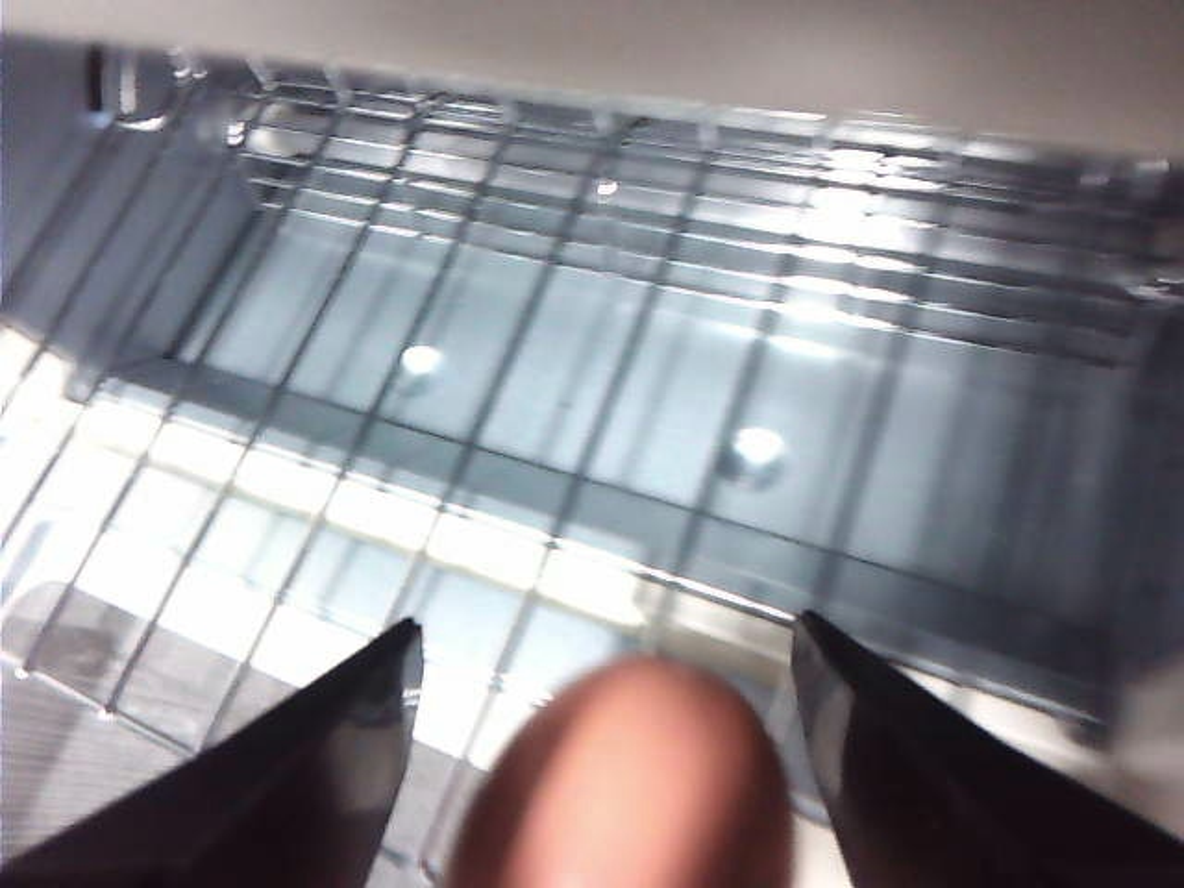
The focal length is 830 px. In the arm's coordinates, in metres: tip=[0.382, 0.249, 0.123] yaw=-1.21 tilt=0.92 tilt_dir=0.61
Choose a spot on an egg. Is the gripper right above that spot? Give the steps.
Egg: pixel (629, 779)
Going straight down, the gripper lands at: (617, 645)
Offset right in the image ≈ 0.005 m
Offset up in the image ≈ -0.020 m
Image right, in the arm's axes = (cos(yaw), sin(yaw)) = (cos(-1.21), sin(-1.21)) = (0.353, -0.936)
Image up, in the arm's axes = (-sin(yaw), cos(yaw)) = (0.936, 0.353)
Move = offset right × image right + offset up × image up = 0.005 × (0.353, -0.936) + (-0.020) × (0.936, 0.353) = (-0.017, -0.012) m
Target = tip + move = (0.382, 0.249) + (-0.017, -0.012) = (0.365, 0.237) m
Distance to move = √((-0.017)² + (-0.012)²) = 0.021 m
Lined up (within 0.02 m)? 0.021 ≥ 0.02, so no
